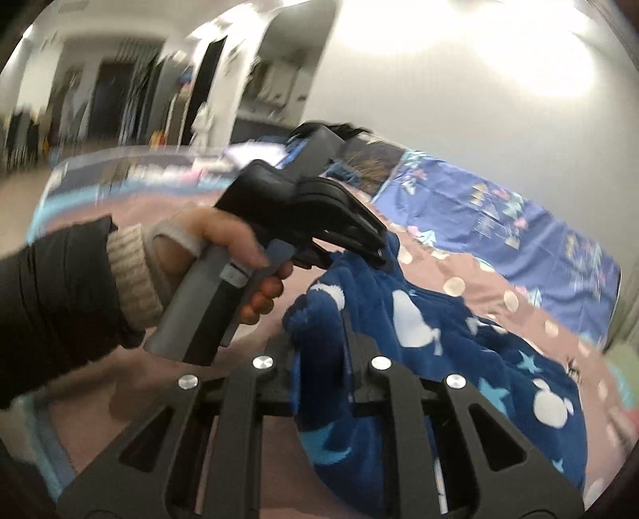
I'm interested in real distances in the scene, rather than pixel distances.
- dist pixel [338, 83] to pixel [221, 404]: 198cm
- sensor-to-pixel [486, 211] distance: 95cm
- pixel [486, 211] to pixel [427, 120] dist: 65cm
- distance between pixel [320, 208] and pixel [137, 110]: 434cm
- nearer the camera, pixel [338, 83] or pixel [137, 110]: pixel [338, 83]
